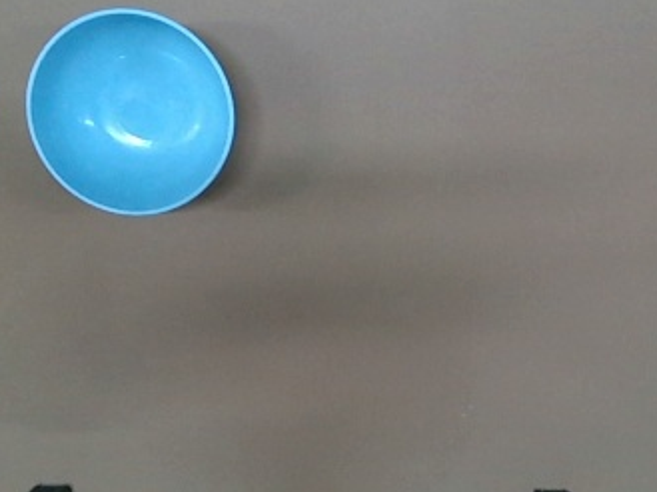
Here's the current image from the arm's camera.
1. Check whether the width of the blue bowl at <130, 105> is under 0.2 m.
Yes.
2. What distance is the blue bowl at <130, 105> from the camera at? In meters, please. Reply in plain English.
Looks like 0.539 m.
